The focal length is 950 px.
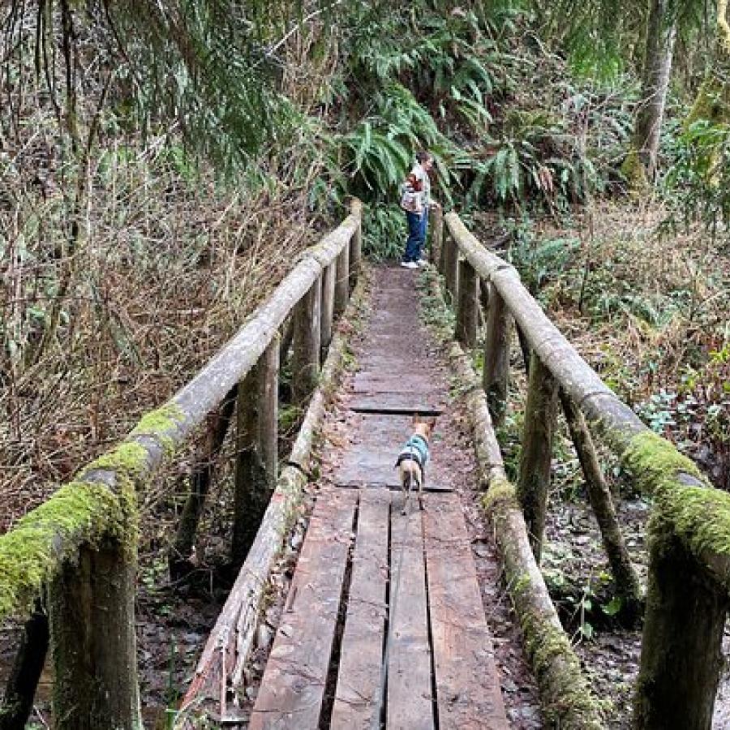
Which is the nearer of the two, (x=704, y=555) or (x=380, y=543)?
(x=704, y=555)

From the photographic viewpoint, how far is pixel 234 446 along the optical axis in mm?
6602

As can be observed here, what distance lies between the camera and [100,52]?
294 inches

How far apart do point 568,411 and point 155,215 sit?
3506 millimetres

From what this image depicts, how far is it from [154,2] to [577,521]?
5046mm

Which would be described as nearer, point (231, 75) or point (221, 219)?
point (231, 75)

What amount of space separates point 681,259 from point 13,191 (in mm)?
9384

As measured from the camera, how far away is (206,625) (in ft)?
17.9

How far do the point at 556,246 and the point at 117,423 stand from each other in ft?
32.3

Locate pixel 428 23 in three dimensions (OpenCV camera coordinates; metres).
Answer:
(1.26, -6.76, 18.75)

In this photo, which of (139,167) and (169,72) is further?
(139,167)

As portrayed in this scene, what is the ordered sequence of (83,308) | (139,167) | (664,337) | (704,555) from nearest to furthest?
(704,555) → (83,308) → (139,167) → (664,337)

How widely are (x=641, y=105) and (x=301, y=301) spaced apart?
1256cm

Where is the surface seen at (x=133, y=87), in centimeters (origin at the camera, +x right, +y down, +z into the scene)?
(-122, -146, 497)

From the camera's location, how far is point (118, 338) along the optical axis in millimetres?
6055

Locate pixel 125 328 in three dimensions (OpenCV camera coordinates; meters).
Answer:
(-1.51, -0.23, 5.97)

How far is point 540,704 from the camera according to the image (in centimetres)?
337

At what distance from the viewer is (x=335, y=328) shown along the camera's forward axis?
30.4 ft

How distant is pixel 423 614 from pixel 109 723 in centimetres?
177

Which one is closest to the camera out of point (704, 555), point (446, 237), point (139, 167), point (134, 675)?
point (704, 555)

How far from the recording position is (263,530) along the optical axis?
4.35 metres

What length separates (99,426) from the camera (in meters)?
5.70

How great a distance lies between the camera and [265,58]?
505cm
